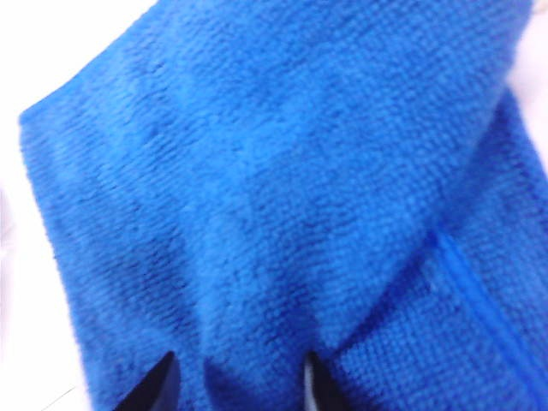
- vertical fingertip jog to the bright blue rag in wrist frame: Up 3.7 centimeters.
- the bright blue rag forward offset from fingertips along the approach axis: 2.2 centimeters.
